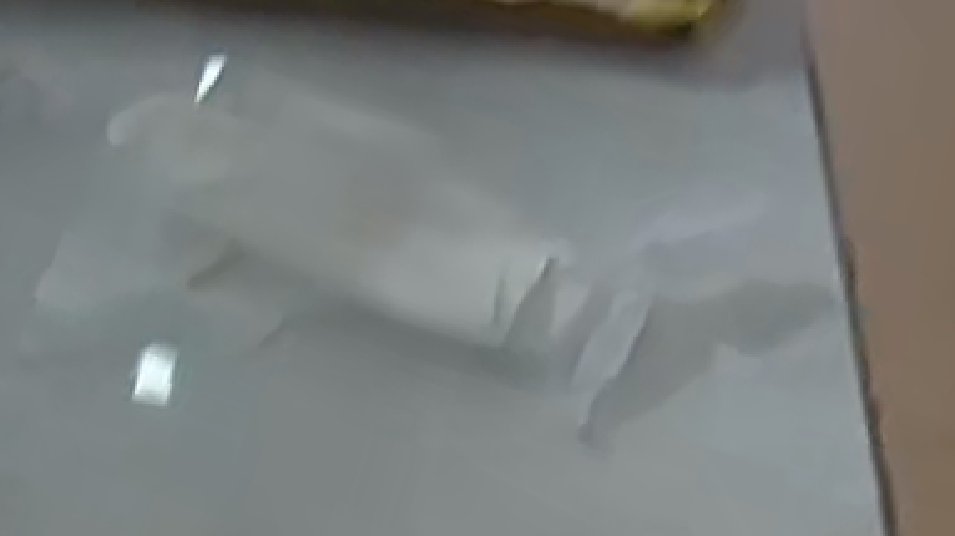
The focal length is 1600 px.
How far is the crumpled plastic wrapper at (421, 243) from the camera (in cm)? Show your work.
Endpoints: (96, 171), (812, 325)
Actual size ≈ 13.3 cm
Size in the image = √((812 - 96)² + (325 - 171)²) = 732 px
Distance from the camera = focal length × actual size / size in the image = 1600 × 13.3 / 732 = 29.1 cm
